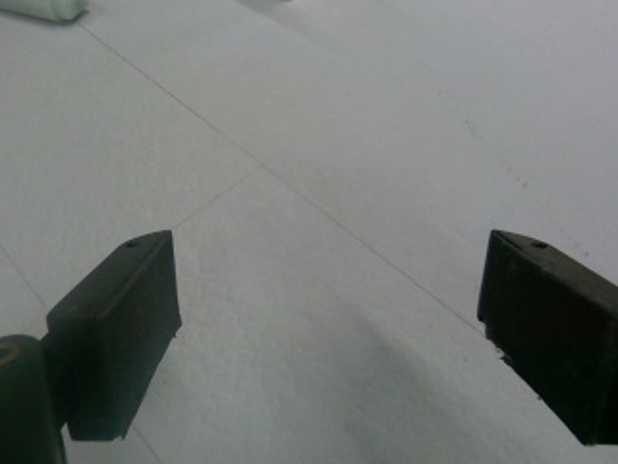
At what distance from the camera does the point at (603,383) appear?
2.7 in
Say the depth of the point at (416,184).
6.8 in
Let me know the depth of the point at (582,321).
2.8 in
